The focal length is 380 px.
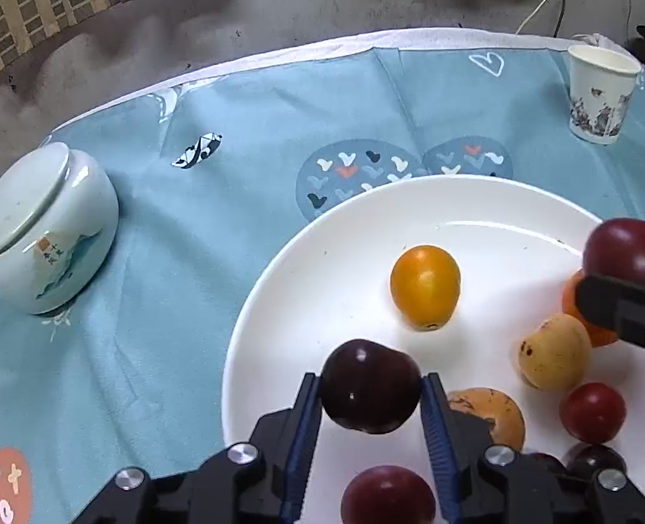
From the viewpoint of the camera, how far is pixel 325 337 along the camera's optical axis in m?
0.201

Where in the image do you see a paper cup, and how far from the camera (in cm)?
(600,94), 23.7 cm

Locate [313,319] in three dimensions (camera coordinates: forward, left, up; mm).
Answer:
(204, 5, -30)

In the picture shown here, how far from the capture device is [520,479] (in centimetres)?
5.8

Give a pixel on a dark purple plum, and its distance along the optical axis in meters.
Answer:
[371,387], 0.097 meters

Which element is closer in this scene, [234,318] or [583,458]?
[583,458]

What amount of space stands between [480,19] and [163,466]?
1.076m

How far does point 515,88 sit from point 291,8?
64.4 centimetres

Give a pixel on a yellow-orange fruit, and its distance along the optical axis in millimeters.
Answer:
(425,286), 178 millimeters

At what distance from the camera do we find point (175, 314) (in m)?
0.226

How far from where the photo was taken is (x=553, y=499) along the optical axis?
0.181 feet

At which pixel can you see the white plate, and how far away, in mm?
(270, 327), 192 mm

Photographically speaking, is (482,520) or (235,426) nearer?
(482,520)

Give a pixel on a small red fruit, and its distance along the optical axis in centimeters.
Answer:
(593, 412), 13.2 centimeters

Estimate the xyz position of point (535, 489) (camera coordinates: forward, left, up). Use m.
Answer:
(0.054, -0.039, -0.043)

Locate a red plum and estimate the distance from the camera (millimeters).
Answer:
[388,506], 120 millimeters

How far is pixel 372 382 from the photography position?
0.320 ft

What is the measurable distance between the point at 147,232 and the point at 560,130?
360 millimetres

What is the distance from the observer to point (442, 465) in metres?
0.075

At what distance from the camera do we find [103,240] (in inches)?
9.93

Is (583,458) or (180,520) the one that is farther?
(583,458)

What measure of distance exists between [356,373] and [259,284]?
0.349ft

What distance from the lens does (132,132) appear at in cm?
36.4
